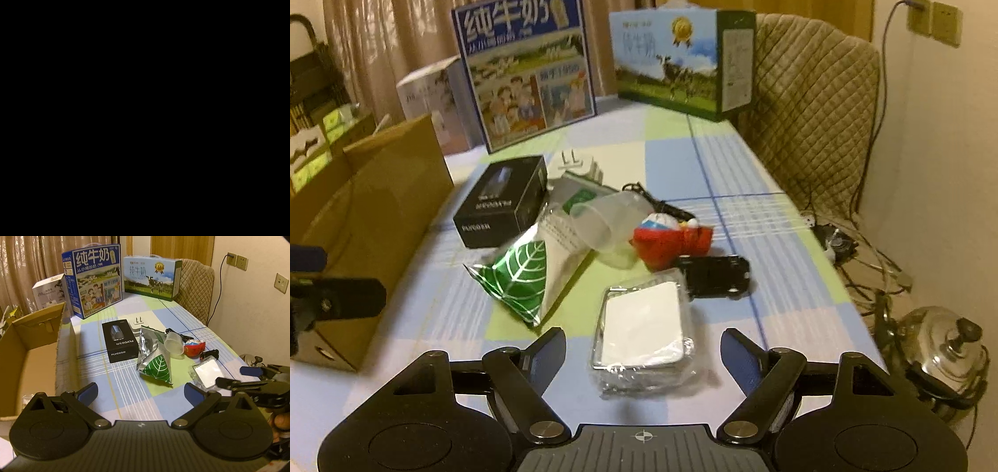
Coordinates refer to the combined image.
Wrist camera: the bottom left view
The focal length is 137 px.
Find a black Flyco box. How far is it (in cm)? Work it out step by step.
Location: (118, 342)
Opposite edges: (105, 343), (135, 337)
Size in the image = √((135 − 105)² + (343 − 337)²) = 31 px
Actual size ≈ 7.7 cm
Depth = focal length × actual size ÷ size in the image = 137 × 7.7 ÷ 31 = 34.0 cm
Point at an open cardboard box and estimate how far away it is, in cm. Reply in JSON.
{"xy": [27, 352], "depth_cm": 34.4}
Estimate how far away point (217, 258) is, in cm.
69.0
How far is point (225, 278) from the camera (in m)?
0.714
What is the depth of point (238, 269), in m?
0.578
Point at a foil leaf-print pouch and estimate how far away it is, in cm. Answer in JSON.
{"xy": [156, 361], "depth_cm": 29.6}
